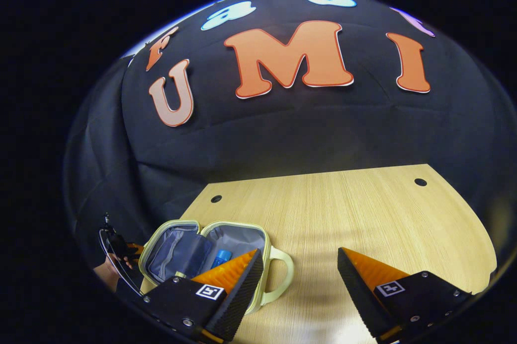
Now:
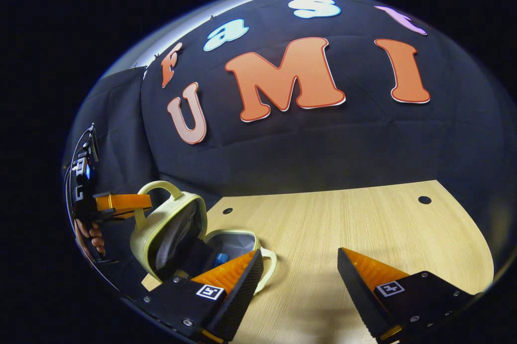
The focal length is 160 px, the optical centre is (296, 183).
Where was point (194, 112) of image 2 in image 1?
[180, 91]
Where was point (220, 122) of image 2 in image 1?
[210, 101]
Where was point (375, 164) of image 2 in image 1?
[374, 147]
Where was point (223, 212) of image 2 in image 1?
[212, 201]
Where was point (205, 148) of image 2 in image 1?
[190, 130]
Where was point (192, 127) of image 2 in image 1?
[176, 107]
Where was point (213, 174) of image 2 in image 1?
[198, 159]
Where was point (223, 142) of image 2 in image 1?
[211, 122]
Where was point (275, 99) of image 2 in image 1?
[279, 75]
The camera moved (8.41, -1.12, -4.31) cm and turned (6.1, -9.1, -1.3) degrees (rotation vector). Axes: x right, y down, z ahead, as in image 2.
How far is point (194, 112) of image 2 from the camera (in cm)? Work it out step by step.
In image 1: (180, 91)
Lens distortion: too large to triangulate
Estimated depth ~ 52.2 cm
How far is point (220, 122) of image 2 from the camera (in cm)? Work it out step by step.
In image 1: (210, 101)
Lens distortion: too large to triangulate
Estimated depth ~ 53.7 cm
